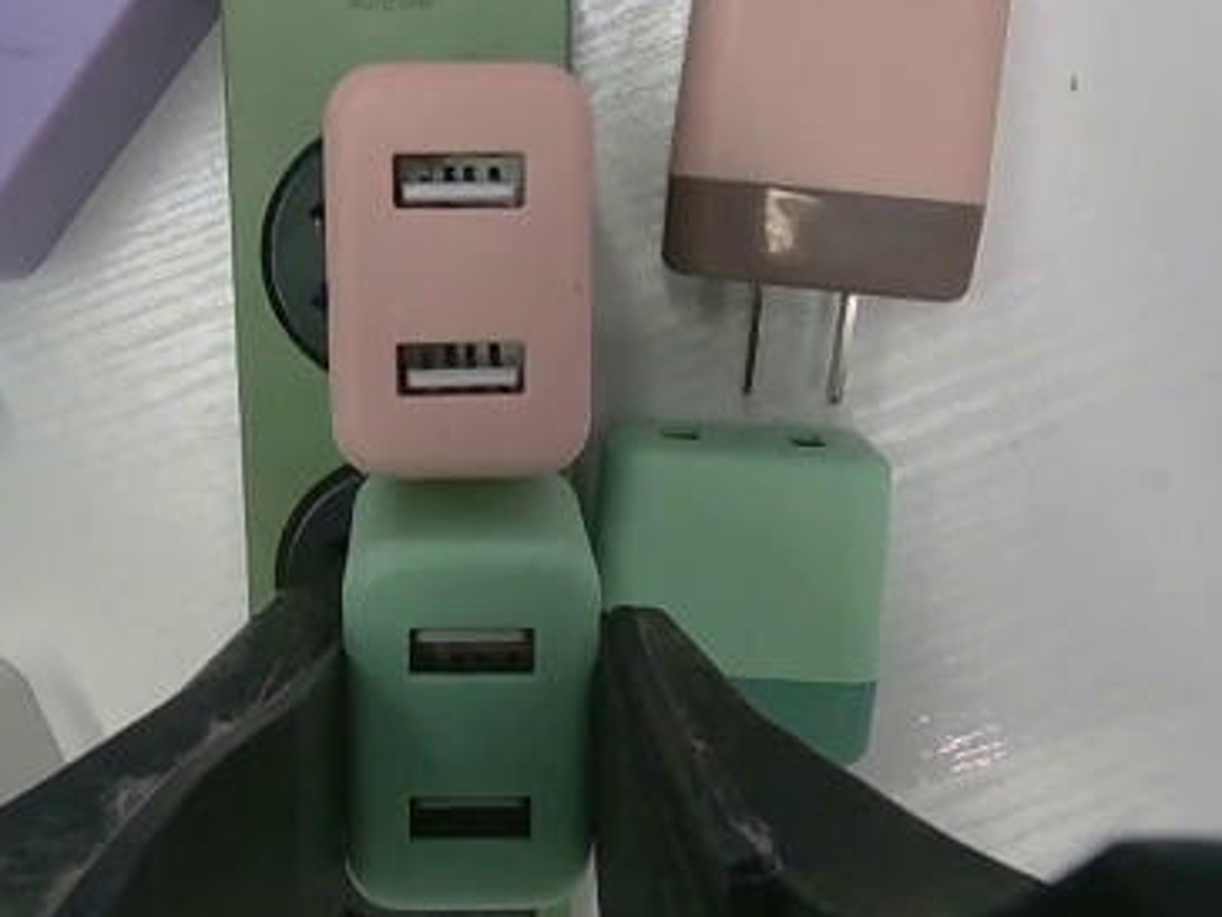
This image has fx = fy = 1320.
Looking at this photo, which side of the pink plug holds the green adapter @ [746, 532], left or right? Format: JSON
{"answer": "right"}
Would it be false to say the green adapter is to the left of the pink plug from the camera's view? Format: JSON
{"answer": "yes"}
